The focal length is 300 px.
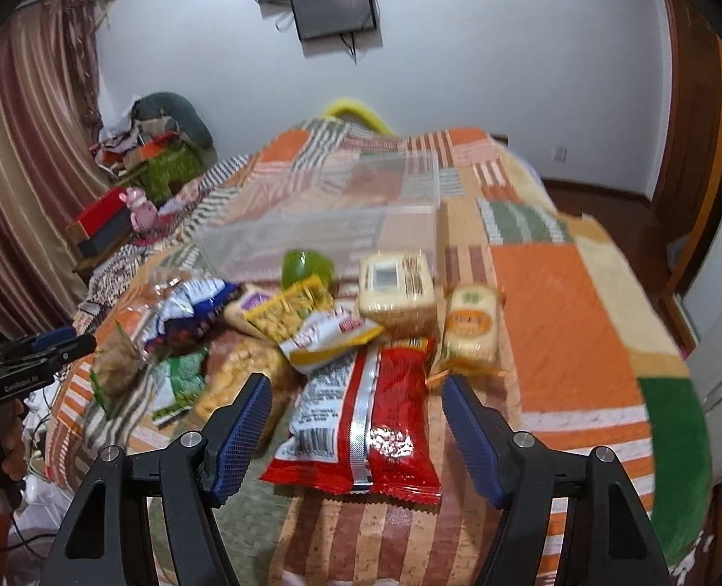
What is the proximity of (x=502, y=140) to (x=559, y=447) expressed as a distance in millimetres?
1030

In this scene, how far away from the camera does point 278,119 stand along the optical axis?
146.7cm

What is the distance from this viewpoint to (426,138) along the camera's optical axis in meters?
0.72

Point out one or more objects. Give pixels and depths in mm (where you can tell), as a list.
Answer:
- white-and-yellow bag [330, 336]: 173 mm
- red foil bag [369, 416]: 137 mm
- yellow cracker pack [396, 287]: 191 mm
- clear plastic bin [315, 231]
- green cup [306, 268]: 239 mm
- orange-labelled pack [471, 329]

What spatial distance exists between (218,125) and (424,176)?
1.73 metres

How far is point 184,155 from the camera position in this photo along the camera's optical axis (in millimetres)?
1449

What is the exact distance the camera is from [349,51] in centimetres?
116.5

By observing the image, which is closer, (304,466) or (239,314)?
(304,466)

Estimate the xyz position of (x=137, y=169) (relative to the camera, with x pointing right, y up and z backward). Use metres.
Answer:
(-1.228, 0.704, -1.226)

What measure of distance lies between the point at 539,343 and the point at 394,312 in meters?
0.11

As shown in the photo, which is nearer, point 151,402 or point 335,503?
point 335,503

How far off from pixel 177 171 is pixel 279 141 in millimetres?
1046

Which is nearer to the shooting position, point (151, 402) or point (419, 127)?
point (151, 402)

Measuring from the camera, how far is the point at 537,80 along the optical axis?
1.09m

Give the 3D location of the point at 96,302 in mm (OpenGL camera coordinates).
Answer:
(-812, -16, -658)

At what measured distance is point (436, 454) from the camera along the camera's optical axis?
142 millimetres

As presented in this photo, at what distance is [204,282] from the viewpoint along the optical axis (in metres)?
0.26

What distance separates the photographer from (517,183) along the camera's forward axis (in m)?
0.50
